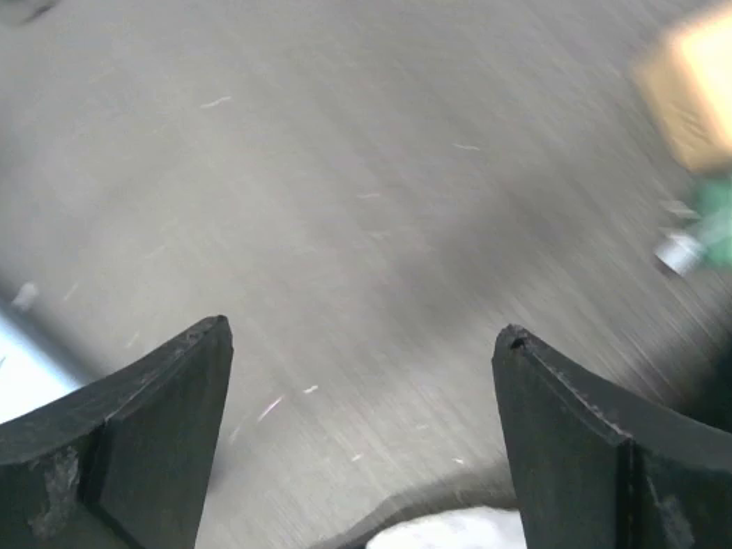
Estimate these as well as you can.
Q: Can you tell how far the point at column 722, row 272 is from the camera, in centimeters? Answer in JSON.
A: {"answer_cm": 30.2}
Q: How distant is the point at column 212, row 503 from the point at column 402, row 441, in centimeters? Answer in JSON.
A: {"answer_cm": 11.1}
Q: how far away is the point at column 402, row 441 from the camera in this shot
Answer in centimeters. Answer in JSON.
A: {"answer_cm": 32.2}
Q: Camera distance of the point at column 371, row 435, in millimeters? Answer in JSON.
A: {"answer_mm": 323}
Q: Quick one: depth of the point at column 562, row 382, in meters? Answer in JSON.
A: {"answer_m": 0.103}
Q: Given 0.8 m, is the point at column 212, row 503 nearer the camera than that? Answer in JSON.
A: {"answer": true}
